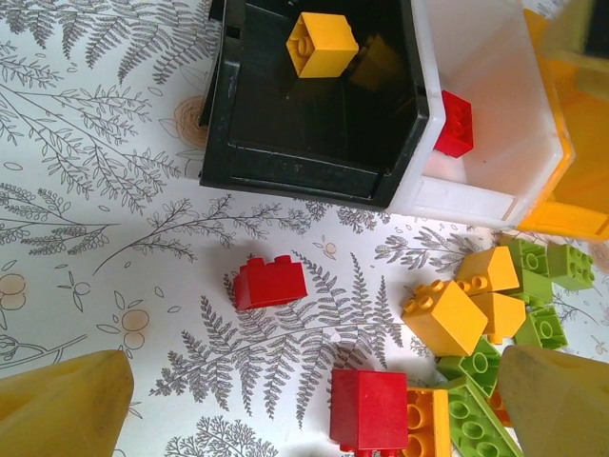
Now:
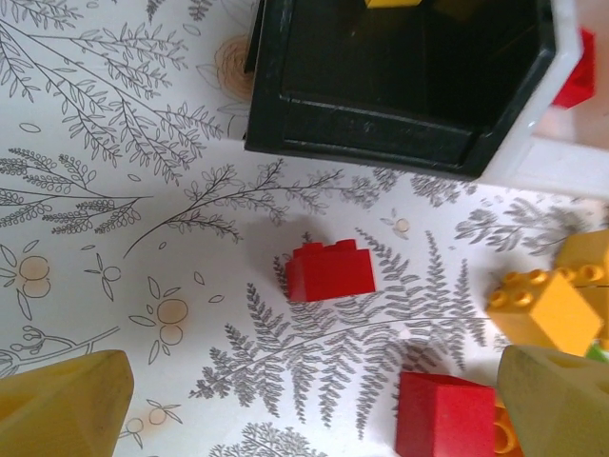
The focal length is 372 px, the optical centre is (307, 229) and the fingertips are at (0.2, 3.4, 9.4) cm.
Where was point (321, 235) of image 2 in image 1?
[263, 256]
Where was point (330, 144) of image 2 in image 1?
[268, 181]
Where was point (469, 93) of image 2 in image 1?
[376, 144]
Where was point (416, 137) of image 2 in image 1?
[335, 176]
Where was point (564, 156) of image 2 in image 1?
[450, 191]
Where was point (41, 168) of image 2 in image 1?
[21, 199]
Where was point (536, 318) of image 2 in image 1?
[435, 316]
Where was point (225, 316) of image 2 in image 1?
[181, 324]
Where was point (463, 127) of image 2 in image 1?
[370, 168]
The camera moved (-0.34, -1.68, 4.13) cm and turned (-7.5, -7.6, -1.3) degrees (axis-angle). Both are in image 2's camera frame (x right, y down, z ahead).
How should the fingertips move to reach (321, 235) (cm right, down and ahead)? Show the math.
Match in image 1: (263, 256)
Lens distortion: small
Without the rotation = (263, 256) rotated by (7.5, 7.6, 1.3) degrees = (313, 207)
Shift in y = 207 - 235 = -28 px
Pixels from centre = 207 - 229 = -22 px
Depth = (focal length * move down - pixels from centre * move ahead) / shift = (372 * (-1.68) - (-22) * 4.13) / (-28) = (-624.96 - (-90.86)) / (-28) = -534.1 / (-28) = 19.1 cm
Right of the camera = (x - centre x) * depth / focal length = (321 - 307) * 19.1 / 372 = 0.7 cm
Down from the camera = (y - centre y) * depth / focal length = (235 - 229) * 19.1 / 372 = 0.3 cm
Offset = (right, down, depth) - fingertips = (0.7, 0.3, 19.1) - (0.2, 3.4, 9.4) = (0.5, -3.1, 9.7) cm
Would the fingertips close on that exact spot? no
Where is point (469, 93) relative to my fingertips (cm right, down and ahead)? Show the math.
Match in image 1: (376, 144)
Lens distortion: small
Without the rotation = (376, 144) rotated by (7.5, 7.6, 1.3) degrees = (435, 89)
Shift in x = 435 - 469 = -34 px
Pixels from centre = 435 - 307 = 128 px
Depth = (focal length * move right - pixels from centre * move ahead) / shift = (372 * (-0.34) - 128 * 4.13) / (-34) = (-126.48 - 528.64) / (-34) = -655.12 / (-34) = 19.3 cm
Right of the camera = (x - centre x) * depth / focal length = (469 - 307) * 19.3 / 372 = 8.4 cm
Down from the camera = (y - centre y) * depth / focal length = (93 - 229) * 19.3 / 372 = -7.1 cm
Offset = (right, down, depth) - fingertips = (8.4, -7.1, 19.3) - (0.2, 3.4, 9.4) = (8.2, -10.5, 9.9) cm
Would the fingertips close on that exact spot? no
